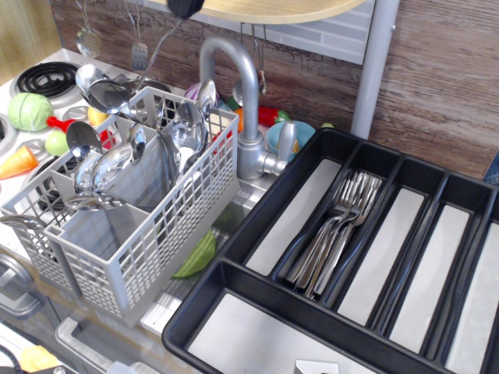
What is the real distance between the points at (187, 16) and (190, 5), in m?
0.011
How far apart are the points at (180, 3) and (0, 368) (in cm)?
33.0
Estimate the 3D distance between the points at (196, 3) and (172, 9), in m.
0.027
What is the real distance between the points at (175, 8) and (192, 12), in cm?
2.1
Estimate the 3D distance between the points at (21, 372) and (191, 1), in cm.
31.4
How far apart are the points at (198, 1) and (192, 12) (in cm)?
1.2
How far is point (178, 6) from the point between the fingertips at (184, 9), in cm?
0.6
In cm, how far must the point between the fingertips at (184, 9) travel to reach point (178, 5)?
0.6
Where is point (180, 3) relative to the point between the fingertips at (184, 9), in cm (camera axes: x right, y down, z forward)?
-0.4, -0.6, 0.0
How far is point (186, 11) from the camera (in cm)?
42.1
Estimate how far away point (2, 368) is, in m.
0.254
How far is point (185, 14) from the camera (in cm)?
42.4
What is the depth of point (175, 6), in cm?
43.0
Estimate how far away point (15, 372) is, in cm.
25.2
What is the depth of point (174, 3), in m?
0.424
